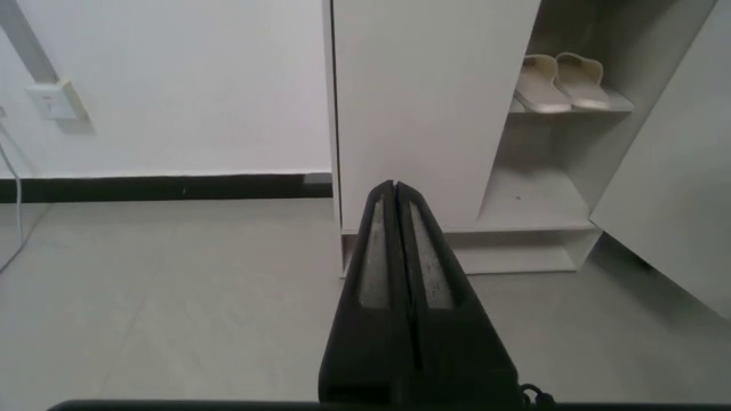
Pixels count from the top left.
Judge whether point x=326, y=222 lies more than 20 inches away from the camera.
=> Yes
Of the two, point x=470, y=19 and point x=303, y=377, which one is farther back?
=> I'd go with point x=303, y=377.
Which is farther from the spot the photo was taken from, point x=98, y=367 or point x=537, y=313?
=> Farther: point x=537, y=313
At what distance from the camera does point x=516, y=34 appear? Roughly is fine.
=> The camera is 20 inches from point x=516, y=34.
